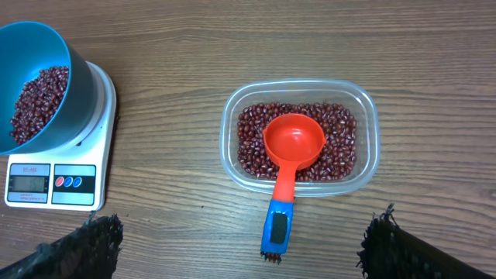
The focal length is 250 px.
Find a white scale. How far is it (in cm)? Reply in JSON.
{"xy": [56, 177], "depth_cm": 35.4}
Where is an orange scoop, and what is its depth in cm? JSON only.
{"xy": [293, 132], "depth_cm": 29.7}
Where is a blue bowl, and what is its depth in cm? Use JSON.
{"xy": [35, 49], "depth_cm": 34.7}
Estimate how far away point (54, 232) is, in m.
0.357
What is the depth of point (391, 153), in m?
0.309
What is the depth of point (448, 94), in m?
0.314
